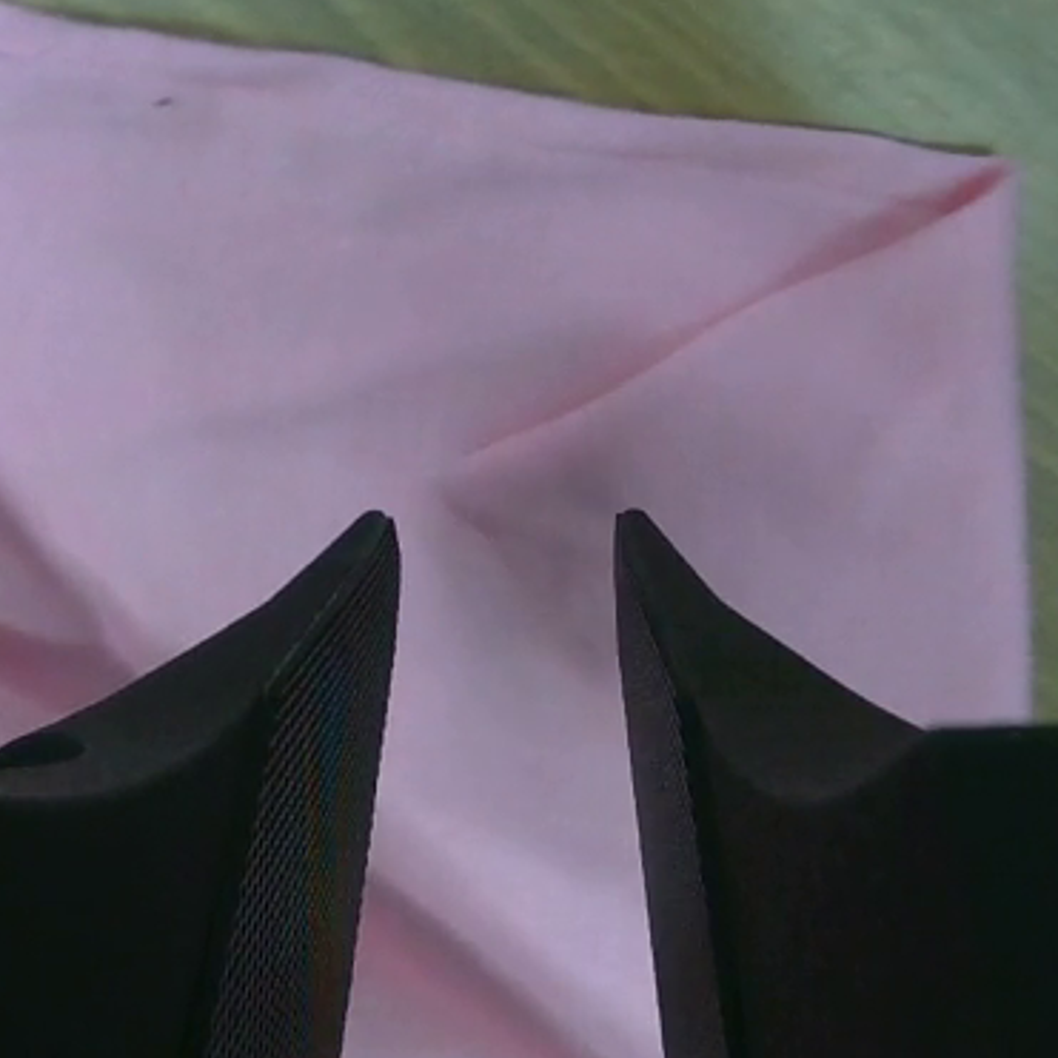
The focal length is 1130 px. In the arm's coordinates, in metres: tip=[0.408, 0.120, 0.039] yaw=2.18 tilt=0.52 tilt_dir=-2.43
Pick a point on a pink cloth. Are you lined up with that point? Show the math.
Pink cloth: at (38, 326)
Where the gripper would land: (515, 474)
Error right in the picture ≈ -0.069 m
Error up in the picture ≈ 0.023 m
Picture right, in the arm's axes = (cos(yaw), sin(yaw)) = (cos(2.18), sin(2.18)) = (-0.572, 0.820)
Picture up, in the arm's axes = (-sin(yaw), cos(yaw)) = (-0.820, -0.572)
Move = error right * picture right + error up * picture up = -0.069 * (-0.572, 0.820) + 0.023 * (-0.820, -0.572) = (0.021, -0.070) m
New position = tip + move = (0.408, 0.120) + (0.021, -0.070) = (0.429, 0.050) m
Distance to move = sqrt(0.021^2 + (-0.070)^2) = 0.073 m
Lined up (within 0.02 m)? 0.073 >= 0.02, so no
